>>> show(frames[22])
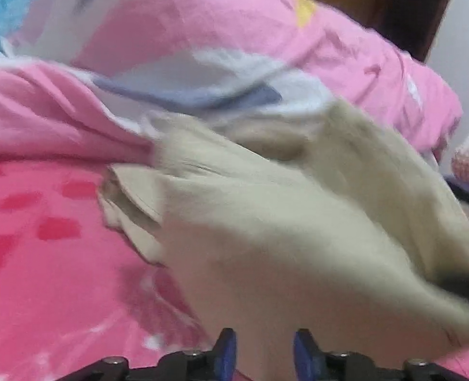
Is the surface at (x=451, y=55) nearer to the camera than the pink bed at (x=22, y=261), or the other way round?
The pink bed at (x=22, y=261).
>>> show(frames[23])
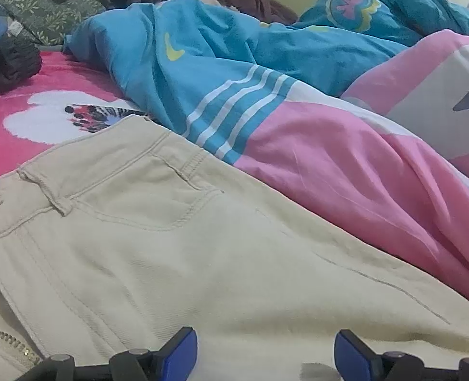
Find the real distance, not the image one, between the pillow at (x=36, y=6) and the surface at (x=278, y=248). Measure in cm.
About 67.5 cm.
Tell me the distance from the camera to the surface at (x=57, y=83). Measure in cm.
About 44.3 cm.
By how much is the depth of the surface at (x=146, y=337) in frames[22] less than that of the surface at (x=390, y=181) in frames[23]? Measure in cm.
11.6 cm.
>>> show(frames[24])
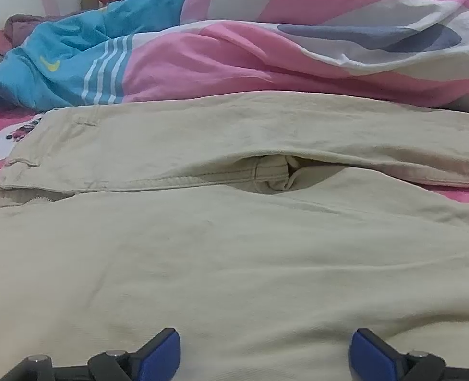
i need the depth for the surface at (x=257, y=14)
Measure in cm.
About 52.7 cm.
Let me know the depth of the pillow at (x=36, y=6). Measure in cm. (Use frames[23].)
About 56.1 cm.
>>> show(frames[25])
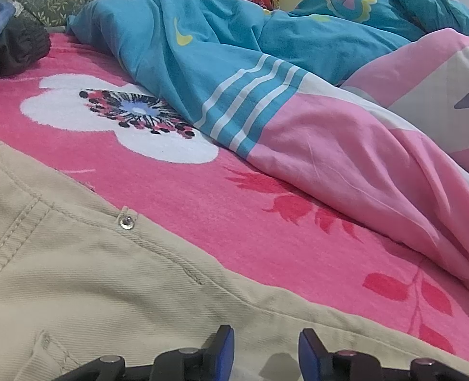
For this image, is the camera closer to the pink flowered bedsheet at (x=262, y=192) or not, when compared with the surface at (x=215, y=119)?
Yep.
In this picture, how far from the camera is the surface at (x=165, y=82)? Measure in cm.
About 43.9 cm.
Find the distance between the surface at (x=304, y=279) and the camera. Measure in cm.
About 25.4 cm.
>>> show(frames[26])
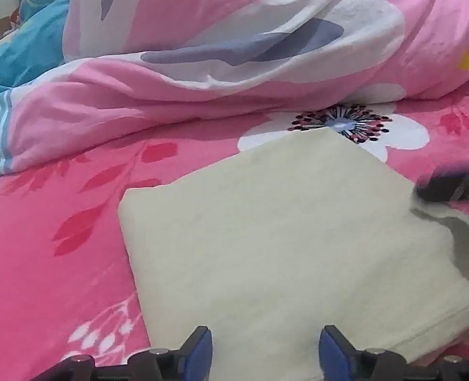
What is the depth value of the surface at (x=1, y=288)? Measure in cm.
About 27.6 cm.
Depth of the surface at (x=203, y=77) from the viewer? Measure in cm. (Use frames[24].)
About 51.1 cm.
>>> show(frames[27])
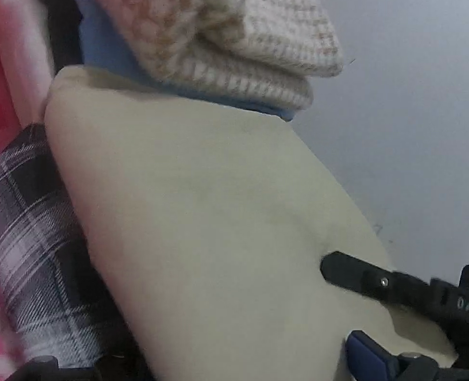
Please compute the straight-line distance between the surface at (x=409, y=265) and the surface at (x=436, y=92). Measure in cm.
About 45.4 cm.
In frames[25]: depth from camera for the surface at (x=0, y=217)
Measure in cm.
About 12.5 cm.
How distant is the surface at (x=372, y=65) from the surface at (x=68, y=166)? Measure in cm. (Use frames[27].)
About 89.4 cm.
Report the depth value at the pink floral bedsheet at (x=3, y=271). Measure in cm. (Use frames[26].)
About 29.7 cm.
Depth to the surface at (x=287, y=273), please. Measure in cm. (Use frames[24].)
About 18.1 cm.
